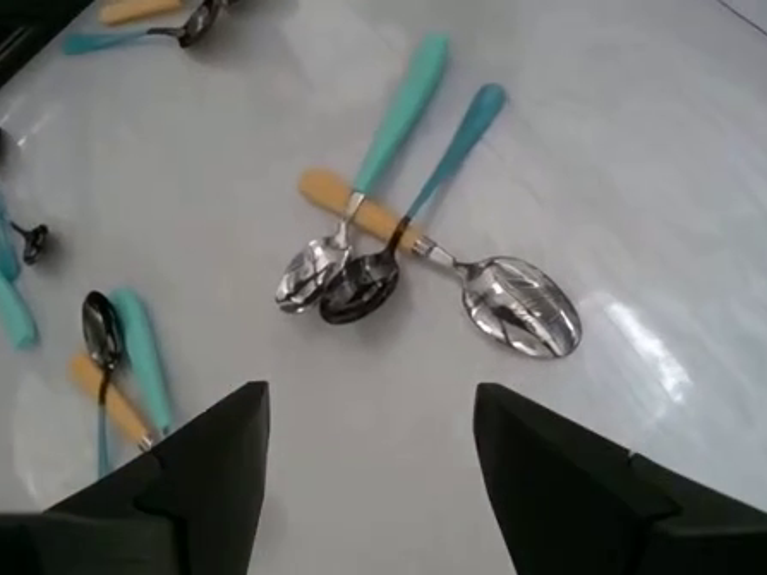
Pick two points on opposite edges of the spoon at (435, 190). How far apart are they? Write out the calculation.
True span ≈ 16.2 cm
Edges: (332, 323), (501, 107)
Span in the image = √((501 − 332)² + (323 − 107)²) = 274 px
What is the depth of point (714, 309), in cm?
25.3
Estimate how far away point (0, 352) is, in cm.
43.9
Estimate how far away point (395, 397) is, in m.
0.302
